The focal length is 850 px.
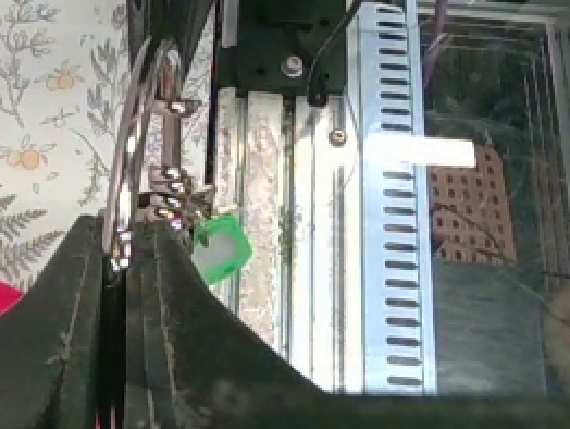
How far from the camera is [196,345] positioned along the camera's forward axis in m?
0.09

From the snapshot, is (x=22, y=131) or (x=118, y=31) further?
(x=118, y=31)

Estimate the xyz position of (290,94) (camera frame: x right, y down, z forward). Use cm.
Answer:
(0.3, -7.7, 54.5)

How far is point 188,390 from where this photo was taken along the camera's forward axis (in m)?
0.08

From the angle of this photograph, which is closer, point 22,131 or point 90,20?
point 22,131

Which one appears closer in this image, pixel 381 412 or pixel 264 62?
pixel 381 412

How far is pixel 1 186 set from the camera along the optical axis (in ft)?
1.62

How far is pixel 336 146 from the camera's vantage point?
0.54 m

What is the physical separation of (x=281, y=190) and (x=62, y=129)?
14.1cm

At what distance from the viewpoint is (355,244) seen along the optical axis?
51.8cm

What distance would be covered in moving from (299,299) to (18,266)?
0.536 feet

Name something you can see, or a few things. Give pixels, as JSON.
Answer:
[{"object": "keyring", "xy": [133, 142]}]

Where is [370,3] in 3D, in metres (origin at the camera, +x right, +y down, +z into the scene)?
(0.057, -0.143, 0.580)

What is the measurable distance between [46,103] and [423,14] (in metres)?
0.26

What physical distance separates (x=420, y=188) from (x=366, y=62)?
0.09 m

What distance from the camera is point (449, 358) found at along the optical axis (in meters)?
0.50

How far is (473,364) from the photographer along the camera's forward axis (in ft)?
1.66

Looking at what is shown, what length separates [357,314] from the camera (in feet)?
1.65
